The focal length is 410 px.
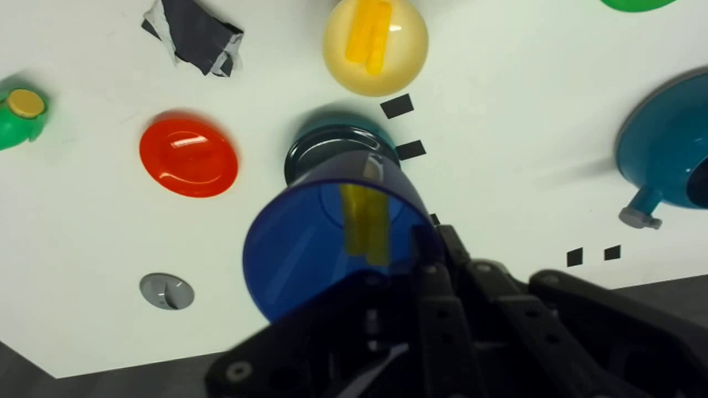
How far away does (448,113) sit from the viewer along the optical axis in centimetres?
38.4

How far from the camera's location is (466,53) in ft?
1.143

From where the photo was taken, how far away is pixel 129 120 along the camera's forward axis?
399 millimetres

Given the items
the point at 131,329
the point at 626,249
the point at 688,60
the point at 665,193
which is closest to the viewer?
the point at 688,60

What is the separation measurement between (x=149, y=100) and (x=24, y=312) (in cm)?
46.3

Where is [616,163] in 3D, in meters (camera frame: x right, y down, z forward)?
(0.267, -0.038, 0.415)

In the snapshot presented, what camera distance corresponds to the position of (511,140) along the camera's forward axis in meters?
0.402

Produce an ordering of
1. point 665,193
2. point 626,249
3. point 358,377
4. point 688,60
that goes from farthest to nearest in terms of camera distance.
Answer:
point 626,249 > point 665,193 > point 688,60 > point 358,377

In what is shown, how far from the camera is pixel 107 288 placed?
1.872 feet

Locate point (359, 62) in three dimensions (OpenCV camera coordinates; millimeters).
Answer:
(3, -114, 337)

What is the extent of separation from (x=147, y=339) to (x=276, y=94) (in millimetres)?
496

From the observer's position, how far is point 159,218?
48.1cm

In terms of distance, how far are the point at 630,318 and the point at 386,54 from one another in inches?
10.92

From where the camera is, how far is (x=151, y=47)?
35.3cm

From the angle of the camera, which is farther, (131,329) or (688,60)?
(131,329)

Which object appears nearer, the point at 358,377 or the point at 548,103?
the point at 358,377

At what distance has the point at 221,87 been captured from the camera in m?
0.373

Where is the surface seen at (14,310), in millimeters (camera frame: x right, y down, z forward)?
(-513, 167, 611)

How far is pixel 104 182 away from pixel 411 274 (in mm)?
437

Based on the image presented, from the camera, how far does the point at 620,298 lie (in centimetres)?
11.3

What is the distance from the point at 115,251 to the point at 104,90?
0.231 metres

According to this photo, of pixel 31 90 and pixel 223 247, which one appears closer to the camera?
pixel 31 90

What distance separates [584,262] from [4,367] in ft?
5.525
